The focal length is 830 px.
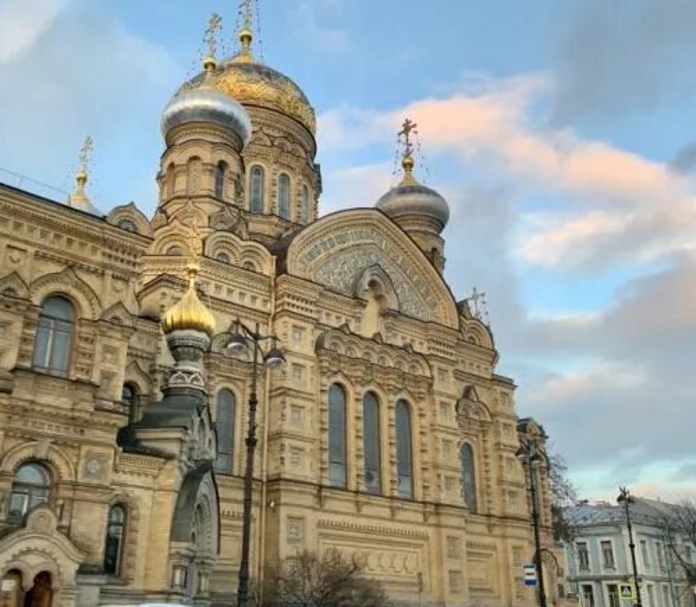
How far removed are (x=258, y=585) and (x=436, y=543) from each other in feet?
24.6

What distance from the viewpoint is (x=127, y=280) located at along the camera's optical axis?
19316mm

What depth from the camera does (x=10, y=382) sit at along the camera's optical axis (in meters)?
16.8

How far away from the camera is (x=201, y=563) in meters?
19.8

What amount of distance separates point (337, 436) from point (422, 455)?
386 centimetres

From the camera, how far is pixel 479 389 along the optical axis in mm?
33741

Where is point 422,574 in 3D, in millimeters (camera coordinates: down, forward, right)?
(9126, 28132, 2512)

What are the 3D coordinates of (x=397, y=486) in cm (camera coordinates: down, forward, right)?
(626, 2855, 169)

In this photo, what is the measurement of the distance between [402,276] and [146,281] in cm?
1091

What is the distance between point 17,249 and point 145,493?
5924 mm

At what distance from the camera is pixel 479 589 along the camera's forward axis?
1192 inches

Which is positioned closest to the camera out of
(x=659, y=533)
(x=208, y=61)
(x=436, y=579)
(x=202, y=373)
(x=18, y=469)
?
(x=18, y=469)

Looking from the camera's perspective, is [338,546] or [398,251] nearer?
[338,546]

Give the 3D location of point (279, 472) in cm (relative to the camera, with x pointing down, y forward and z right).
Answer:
(506, 2501, -206)

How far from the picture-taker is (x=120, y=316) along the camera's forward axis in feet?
62.1

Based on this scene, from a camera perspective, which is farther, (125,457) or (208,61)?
(208,61)

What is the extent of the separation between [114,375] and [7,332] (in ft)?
8.02

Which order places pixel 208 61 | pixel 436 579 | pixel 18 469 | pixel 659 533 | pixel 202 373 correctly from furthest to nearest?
pixel 659 533, pixel 208 61, pixel 436 579, pixel 202 373, pixel 18 469

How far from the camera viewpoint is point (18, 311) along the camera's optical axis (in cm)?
1740

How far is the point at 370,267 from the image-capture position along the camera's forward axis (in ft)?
101

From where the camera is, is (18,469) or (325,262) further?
(325,262)

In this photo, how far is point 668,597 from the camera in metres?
54.9

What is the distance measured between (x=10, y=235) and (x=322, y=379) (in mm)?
12131
